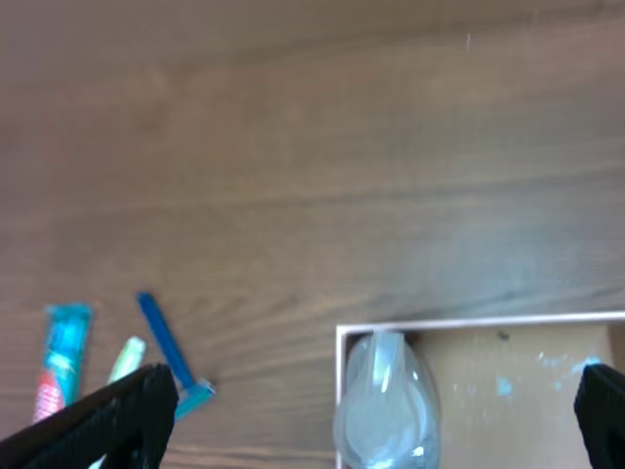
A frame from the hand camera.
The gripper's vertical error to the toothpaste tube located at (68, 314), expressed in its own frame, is 15.7 cm down.
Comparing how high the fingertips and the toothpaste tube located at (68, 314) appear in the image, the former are lower.
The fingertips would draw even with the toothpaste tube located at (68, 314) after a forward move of 24.6 cm.
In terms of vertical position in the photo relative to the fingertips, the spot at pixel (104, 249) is further up.
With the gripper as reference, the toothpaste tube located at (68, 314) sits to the left.
